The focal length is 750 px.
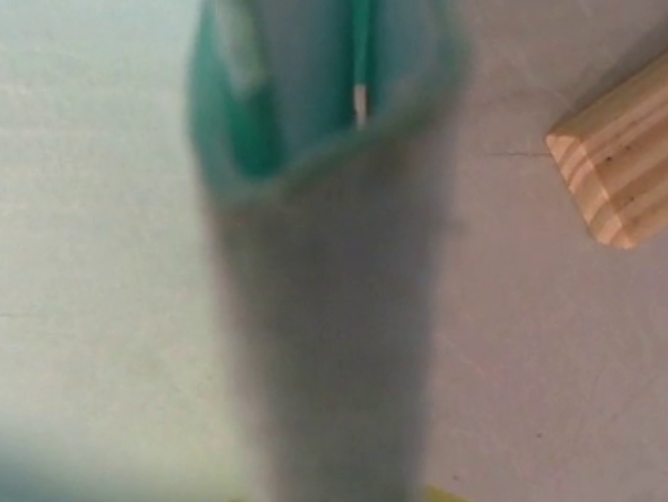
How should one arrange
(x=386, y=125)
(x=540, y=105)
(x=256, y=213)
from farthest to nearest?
1. (x=540, y=105)
2. (x=386, y=125)
3. (x=256, y=213)

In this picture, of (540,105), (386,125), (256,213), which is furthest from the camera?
(540,105)

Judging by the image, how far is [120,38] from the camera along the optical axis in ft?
0.409

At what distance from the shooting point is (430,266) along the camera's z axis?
155 millimetres

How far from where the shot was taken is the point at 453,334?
170 millimetres

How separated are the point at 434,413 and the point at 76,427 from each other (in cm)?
7.5

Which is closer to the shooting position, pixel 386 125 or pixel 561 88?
pixel 386 125

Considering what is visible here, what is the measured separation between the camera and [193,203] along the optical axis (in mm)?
129

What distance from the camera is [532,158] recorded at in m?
0.167

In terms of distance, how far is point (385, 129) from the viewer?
0.141 m

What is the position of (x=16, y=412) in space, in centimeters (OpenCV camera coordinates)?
(-6.1, 3.1, 14.1)

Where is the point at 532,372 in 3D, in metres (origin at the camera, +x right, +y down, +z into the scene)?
(0.047, 0.029, 0.177)

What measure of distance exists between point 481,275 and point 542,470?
53mm

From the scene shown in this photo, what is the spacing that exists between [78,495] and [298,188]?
0.260ft

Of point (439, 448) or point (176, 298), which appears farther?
point (439, 448)

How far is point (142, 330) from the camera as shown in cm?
13.9

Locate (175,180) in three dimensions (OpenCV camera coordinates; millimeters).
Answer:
(-28, -12, 132)

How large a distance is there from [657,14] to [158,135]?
0.117 metres

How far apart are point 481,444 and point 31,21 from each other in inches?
5.19

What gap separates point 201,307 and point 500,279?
71 millimetres

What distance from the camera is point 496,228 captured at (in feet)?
0.552

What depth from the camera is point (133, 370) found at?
0.141 metres

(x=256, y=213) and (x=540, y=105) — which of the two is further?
(x=540, y=105)
